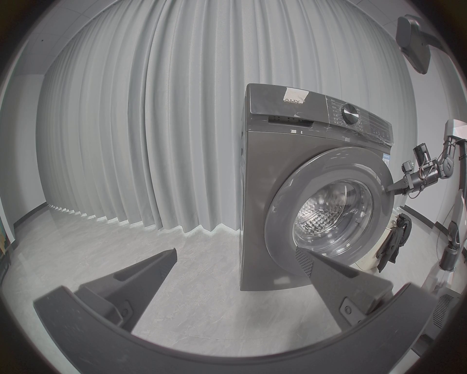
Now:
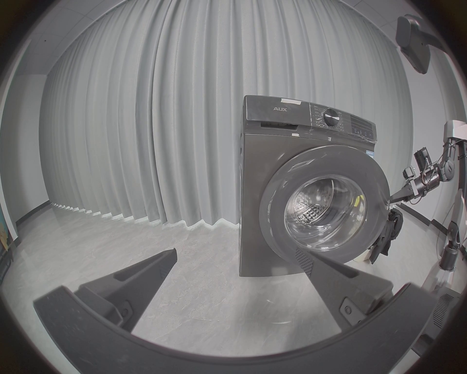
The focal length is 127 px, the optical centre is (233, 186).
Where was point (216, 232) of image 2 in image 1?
[214, 240]
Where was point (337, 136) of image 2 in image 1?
[355, 136]
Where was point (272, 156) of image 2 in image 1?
[282, 159]
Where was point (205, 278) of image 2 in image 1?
[202, 291]
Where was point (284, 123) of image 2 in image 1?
[296, 118]
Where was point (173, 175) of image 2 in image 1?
[168, 178]
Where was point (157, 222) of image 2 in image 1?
[152, 228]
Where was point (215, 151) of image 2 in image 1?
[213, 151]
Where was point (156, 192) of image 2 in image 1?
[150, 196]
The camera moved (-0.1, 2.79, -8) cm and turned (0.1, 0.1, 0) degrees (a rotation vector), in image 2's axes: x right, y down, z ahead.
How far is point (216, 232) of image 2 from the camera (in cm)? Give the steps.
Match in image 1: (214, 240)
Lens distortion: small
Without the rotation = (214, 240) rotated by (-0.1, -0.1, 0) degrees = (214, 240)
Shift in y = 240 − 232 = 8 px, too small to triangulate
Depth ≈ 98.8 cm
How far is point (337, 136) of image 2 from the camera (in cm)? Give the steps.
Match in image 1: (355, 136)
Lens distortion: too large to triangulate
Depth ≈ 34.6 cm
